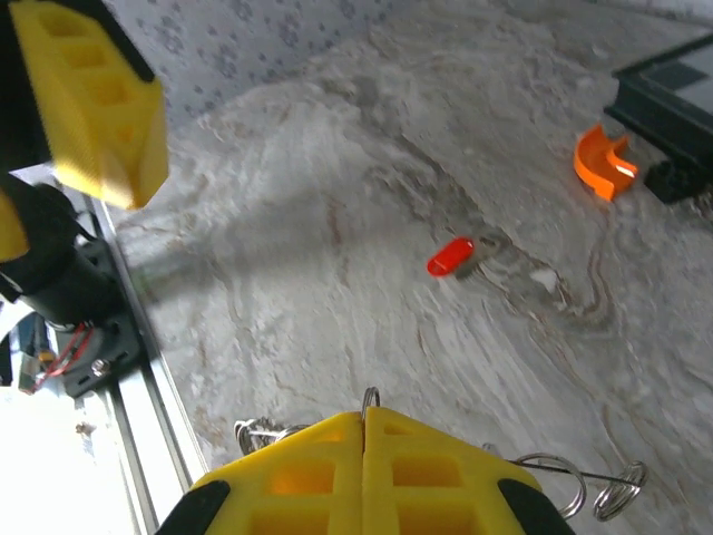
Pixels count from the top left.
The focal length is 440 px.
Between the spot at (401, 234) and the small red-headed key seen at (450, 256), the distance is 2.3 inches.
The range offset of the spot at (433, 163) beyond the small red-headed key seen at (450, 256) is 3.6 inches.
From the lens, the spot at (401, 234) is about 16.1 inches away.
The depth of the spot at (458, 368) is 12.4 inches.
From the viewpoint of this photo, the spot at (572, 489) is 10.0 inches away.
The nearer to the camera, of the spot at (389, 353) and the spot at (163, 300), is the spot at (389, 353).
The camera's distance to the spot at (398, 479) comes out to 2.8 inches.
